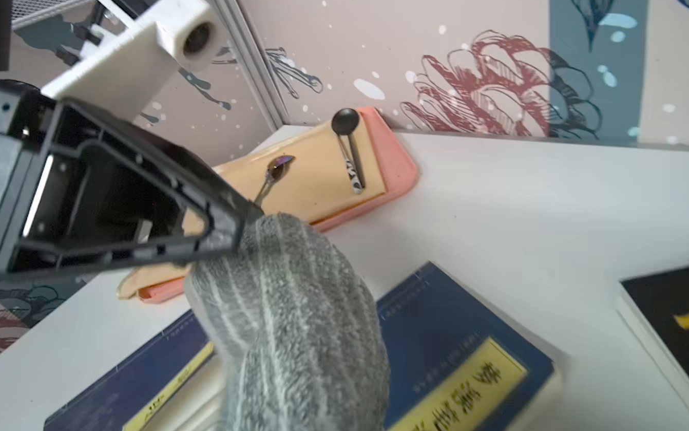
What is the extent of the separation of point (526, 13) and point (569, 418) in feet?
1.119

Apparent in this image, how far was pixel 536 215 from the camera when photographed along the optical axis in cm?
31.7

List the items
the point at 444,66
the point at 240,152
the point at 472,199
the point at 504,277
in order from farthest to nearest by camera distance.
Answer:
the point at 240,152 > the point at 444,66 > the point at 472,199 > the point at 504,277

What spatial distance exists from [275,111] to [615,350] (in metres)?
0.719

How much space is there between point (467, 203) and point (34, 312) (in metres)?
0.693

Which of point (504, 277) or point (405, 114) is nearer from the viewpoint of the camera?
point (504, 277)

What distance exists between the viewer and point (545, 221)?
0.309 m

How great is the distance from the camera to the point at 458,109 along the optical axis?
0.472 meters

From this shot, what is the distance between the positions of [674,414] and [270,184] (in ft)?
1.435

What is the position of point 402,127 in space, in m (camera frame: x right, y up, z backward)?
(0.095, 0.137, -0.559)

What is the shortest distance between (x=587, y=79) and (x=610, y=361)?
0.880ft

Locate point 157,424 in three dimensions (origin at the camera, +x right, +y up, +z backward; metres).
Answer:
(-0.143, -0.147, -0.275)

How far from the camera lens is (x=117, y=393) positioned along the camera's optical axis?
315mm

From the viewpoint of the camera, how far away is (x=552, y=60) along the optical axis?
0.360 m

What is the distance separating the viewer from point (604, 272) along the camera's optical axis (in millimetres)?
253

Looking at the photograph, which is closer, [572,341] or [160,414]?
[572,341]

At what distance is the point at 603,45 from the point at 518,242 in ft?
0.648

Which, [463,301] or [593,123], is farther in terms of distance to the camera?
[593,123]

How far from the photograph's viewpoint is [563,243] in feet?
0.932

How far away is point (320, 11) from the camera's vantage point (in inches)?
20.58

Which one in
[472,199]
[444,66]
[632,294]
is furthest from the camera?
[444,66]

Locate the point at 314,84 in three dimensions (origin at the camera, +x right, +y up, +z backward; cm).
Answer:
(-5.8, 23.4, -63.9)

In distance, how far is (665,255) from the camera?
0.826 feet
